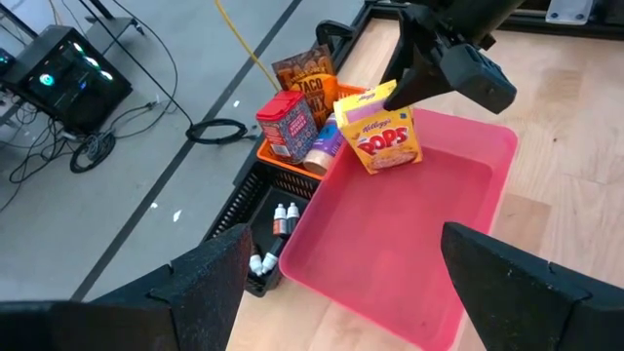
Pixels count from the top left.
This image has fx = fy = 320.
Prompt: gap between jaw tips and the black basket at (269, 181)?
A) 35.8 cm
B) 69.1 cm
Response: A

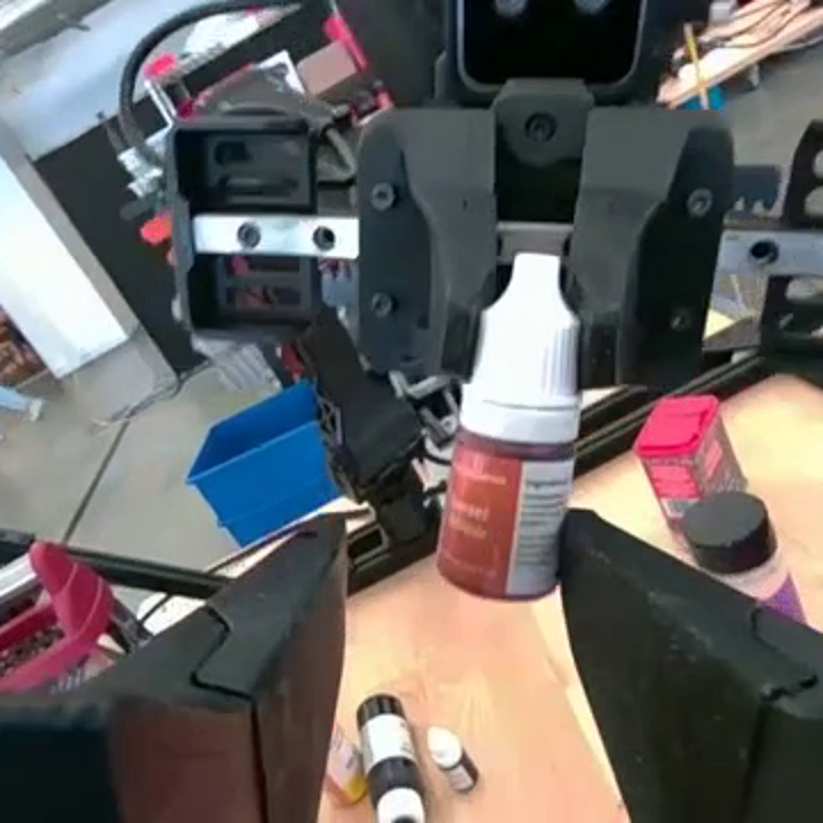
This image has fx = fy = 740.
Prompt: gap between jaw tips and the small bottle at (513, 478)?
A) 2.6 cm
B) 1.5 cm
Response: B

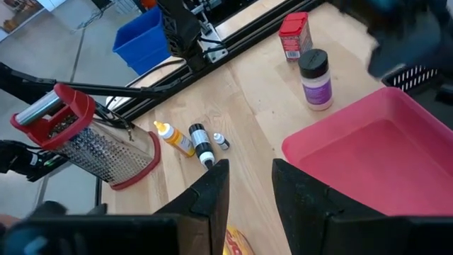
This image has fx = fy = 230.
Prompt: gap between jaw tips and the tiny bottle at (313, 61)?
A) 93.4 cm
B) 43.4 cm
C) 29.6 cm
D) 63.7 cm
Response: C

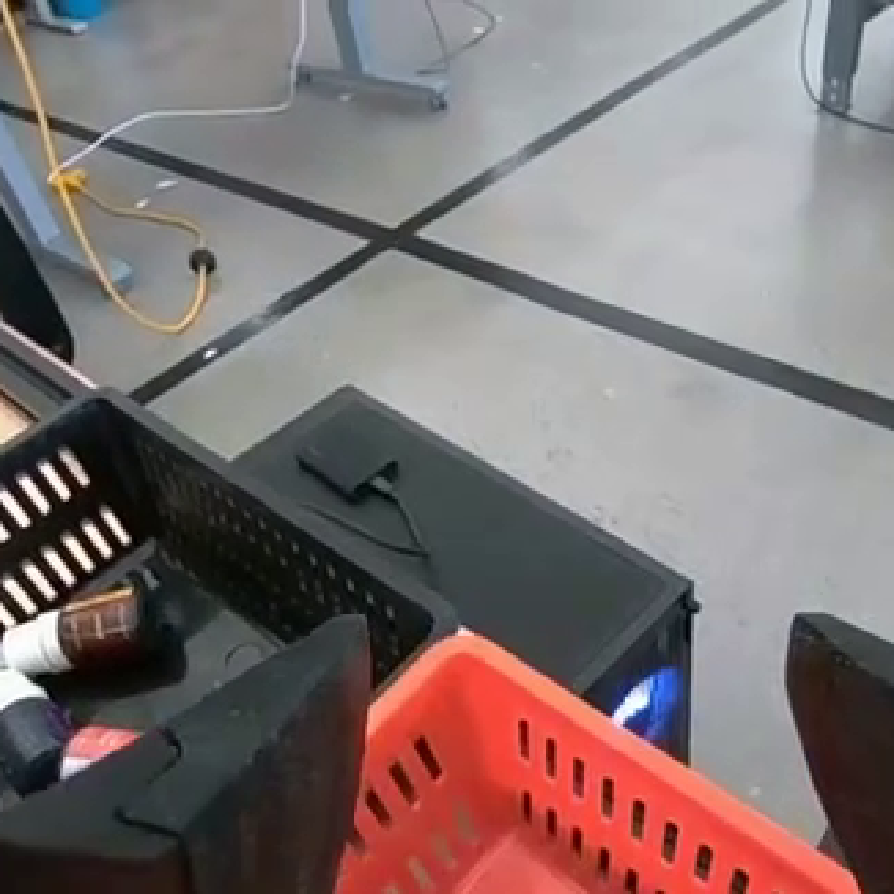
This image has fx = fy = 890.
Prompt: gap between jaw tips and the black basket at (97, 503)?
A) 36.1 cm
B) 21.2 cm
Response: B

